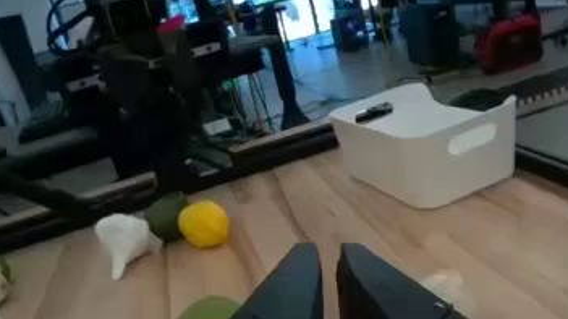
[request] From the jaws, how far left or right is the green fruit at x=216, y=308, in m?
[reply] Close to 0.06 m left.
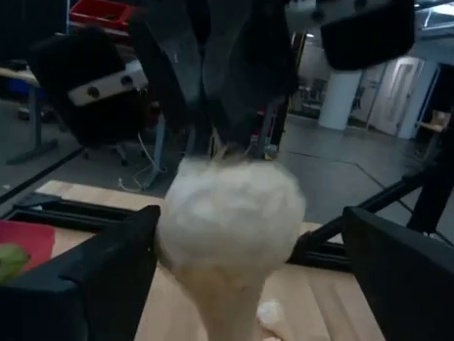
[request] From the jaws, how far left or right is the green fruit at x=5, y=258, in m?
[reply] Close to 0.30 m left.
